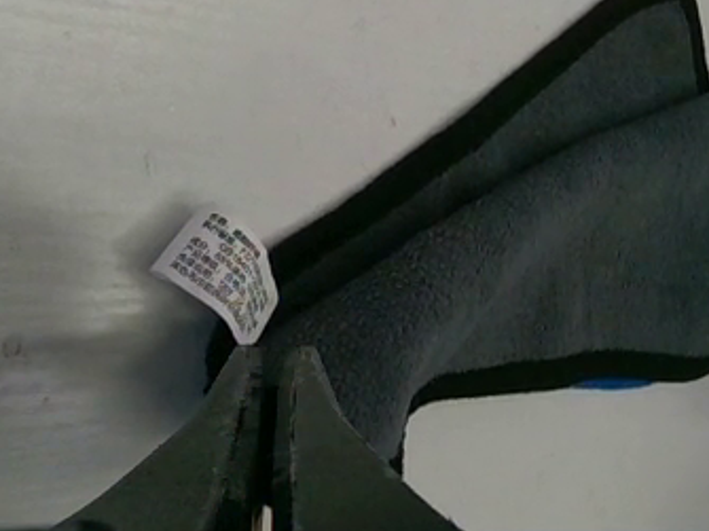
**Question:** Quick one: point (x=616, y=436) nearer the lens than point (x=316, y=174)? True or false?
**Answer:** False.

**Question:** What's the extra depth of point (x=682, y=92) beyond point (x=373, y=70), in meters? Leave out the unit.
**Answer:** 0.100

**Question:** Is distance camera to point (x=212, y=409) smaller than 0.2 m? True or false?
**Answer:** True.

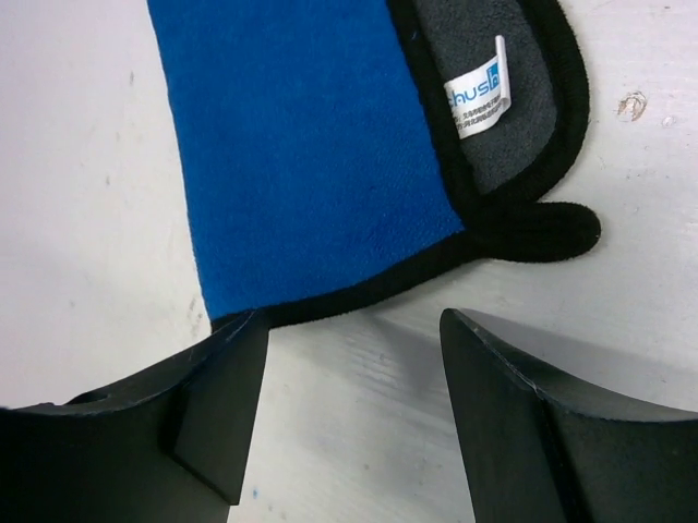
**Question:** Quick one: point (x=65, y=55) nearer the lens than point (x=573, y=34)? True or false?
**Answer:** False.

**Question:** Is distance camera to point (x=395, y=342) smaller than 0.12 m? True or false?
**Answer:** False.

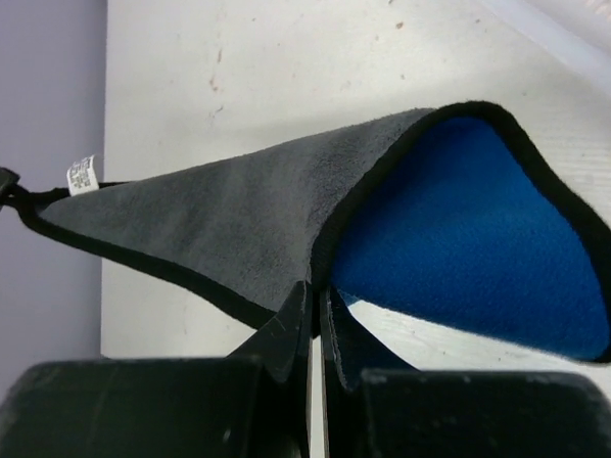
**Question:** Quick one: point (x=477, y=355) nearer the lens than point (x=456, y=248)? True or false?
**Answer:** False.

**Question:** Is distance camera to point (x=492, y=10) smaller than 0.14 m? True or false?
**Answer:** False.

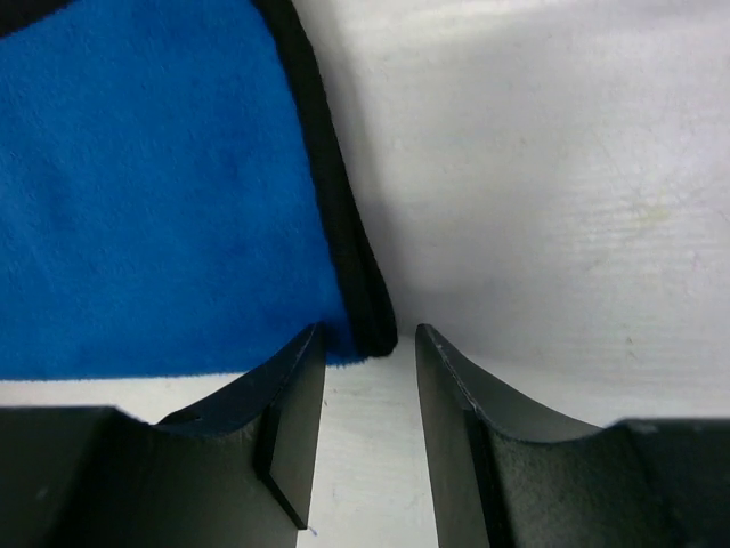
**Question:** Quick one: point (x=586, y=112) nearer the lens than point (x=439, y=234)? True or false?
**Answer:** True.

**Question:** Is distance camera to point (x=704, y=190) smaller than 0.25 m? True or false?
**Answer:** True.

